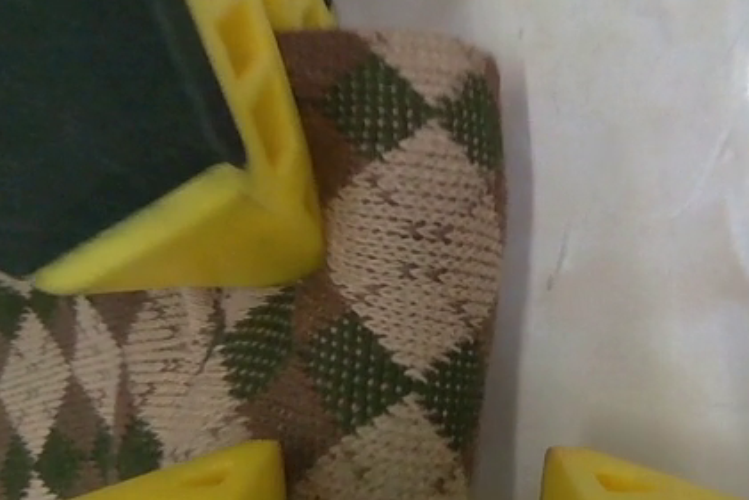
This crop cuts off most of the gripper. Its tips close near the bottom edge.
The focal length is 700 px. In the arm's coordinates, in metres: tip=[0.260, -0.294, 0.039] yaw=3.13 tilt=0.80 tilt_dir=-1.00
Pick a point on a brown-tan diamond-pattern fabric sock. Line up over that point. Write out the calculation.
Brown-tan diamond-pattern fabric sock: at (6, 397)
Where the gripper would land: (414, 480)
Gap right in the image: about -0.113 m
Gap up in the image: about 0.007 m
Image right, in the arm's axes = (cos(yaw), sin(yaw)) = (cos(3.13), sin(3.13)) = (-1.000, 0.012)
Image up, in the arm's axes = (-sin(yaw), cos(yaw)) = (-0.012, -1.000)
Move = gap right * image right + gap up * image up = -0.113 * (-1.000, 0.012) + 0.007 * (-0.012, -1.000) = (0.113, -0.008) m
New position = tip + move = (0.260, -0.294) + (0.113, -0.008) = (0.373, -0.302) m
Distance to move = sqrt(0.113^2 + (-0.008)^2) = 0.113 m
Already lined up (within 0.02 m)? 0.113 >= 0.02, so no
